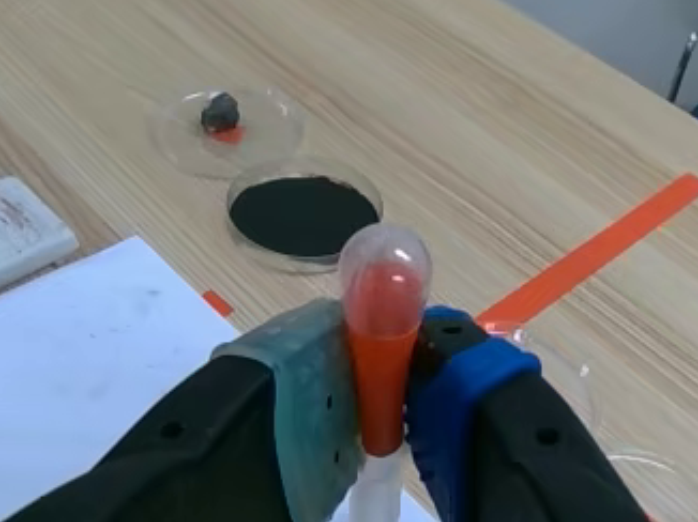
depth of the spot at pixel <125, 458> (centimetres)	8
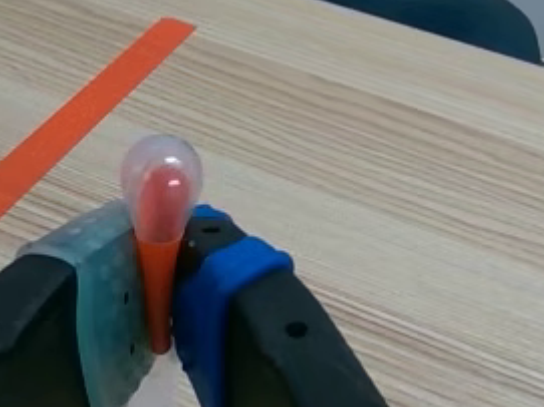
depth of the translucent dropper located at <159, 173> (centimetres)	11
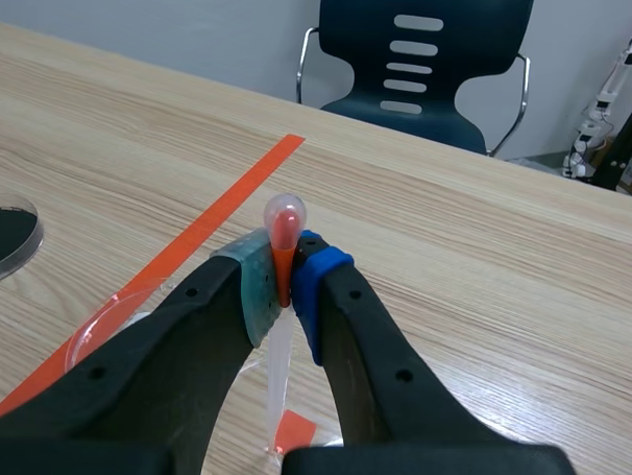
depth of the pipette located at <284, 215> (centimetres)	11
